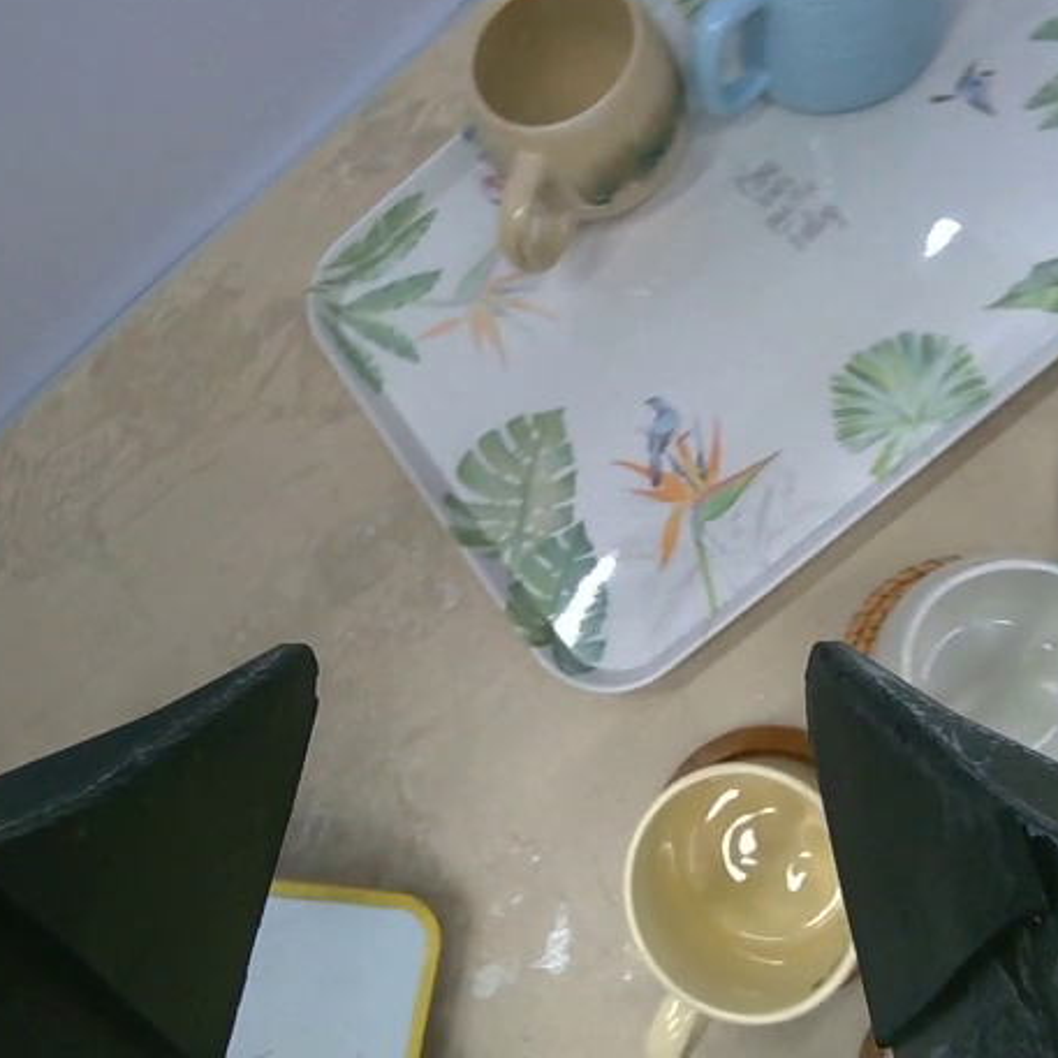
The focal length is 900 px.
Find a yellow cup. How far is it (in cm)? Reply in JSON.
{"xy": [610, 133], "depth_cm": 39.7}
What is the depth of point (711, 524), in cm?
42.5
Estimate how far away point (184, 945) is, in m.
0.100
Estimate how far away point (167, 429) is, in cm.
53.2
